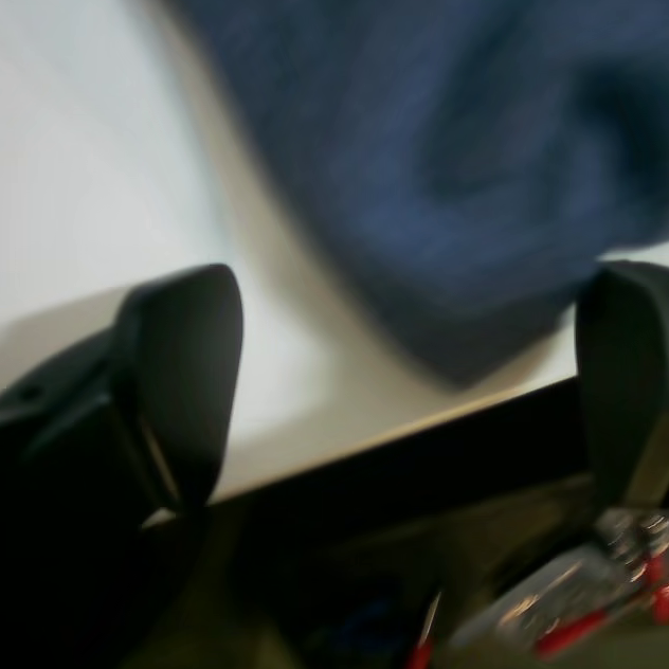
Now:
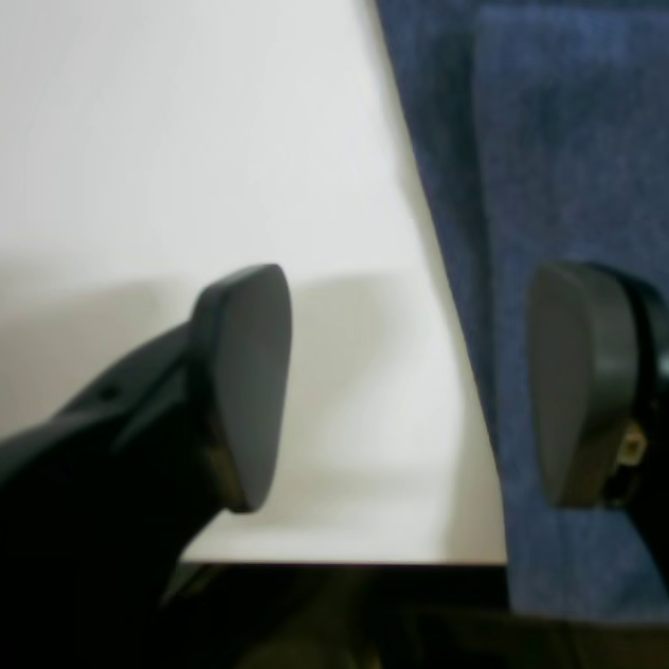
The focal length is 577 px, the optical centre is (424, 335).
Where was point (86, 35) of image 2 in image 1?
out of view
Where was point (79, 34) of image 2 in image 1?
out of view
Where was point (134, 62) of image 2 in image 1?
out of view
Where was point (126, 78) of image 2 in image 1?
out of view
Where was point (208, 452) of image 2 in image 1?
on the gripper
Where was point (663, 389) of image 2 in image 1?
on the gripper
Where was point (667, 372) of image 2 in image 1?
on the gripper
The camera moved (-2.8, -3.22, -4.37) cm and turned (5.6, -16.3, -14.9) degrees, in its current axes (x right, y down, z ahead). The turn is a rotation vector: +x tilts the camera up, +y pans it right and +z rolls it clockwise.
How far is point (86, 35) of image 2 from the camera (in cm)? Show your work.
Match in image 1: out of view, so can't triangulate
Depth by eye ≈ 17.8 cm
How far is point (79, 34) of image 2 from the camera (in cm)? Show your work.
Match in image 1: out of view, so can't triangulate
Depth by eye ≈ 17.8 cm
